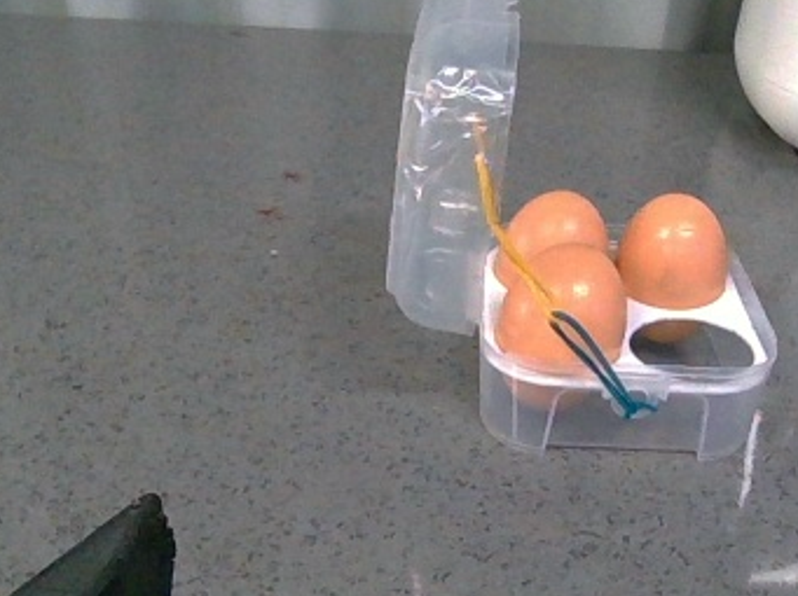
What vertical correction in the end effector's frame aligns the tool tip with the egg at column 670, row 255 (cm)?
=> You'd move 7.4 centimetres down.
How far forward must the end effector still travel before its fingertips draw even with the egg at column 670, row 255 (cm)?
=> About 22.7 centimetres along the axis.
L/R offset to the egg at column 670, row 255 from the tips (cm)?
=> Maybe 6.4 centimetres right.
